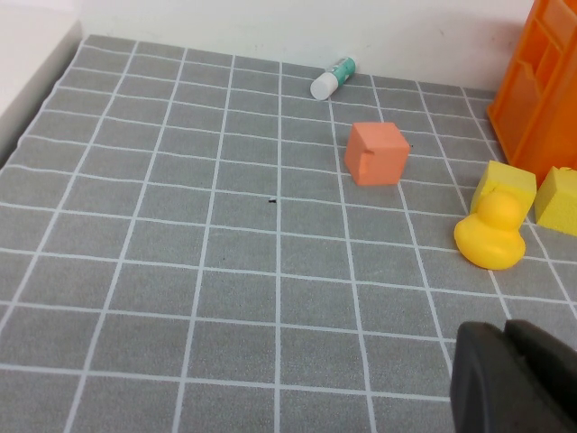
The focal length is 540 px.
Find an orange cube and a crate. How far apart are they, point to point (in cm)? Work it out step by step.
Orange cube: at (375, 152), depth ≈ 42.2 cm
Crate: at (541, 89), depth ≈ 44.8 cm
Difference in the image plane ≈ 14.9 cm
Depth difference = 44.8 - 42.2 = 2.6 cm
Distance = sqrt(difference in the image plane^2 + depth difference^2) = sqrt(14.9^2 + 2.6^2) = 15.1 cm
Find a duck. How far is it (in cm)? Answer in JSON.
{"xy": [491, 236], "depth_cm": 37.9}
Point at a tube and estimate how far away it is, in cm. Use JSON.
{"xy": [332, 78], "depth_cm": 53.7}
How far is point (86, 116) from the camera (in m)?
0.47
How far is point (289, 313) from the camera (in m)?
0.33
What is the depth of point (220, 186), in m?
0.42
